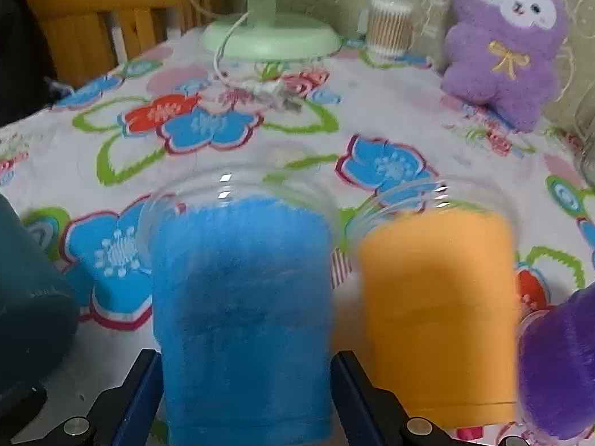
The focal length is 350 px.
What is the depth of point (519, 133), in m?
0.263
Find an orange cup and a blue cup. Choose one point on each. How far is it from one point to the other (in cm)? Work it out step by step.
Orange cup: pixel (439, 312), depth ≈ 9.7 cm
Blue cup: pixel (243, 324), depth ≈ 9.1 cm
Offset across the image ≈ 6.1 cm
Depth offset = 9.7 − 9.1 = 0.6 cm
Distance = √(offset across the image² + depth offset²) = √(6.1² + 0.6²) = 6.1 cm
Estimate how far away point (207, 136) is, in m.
0.240
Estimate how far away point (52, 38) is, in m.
0.625
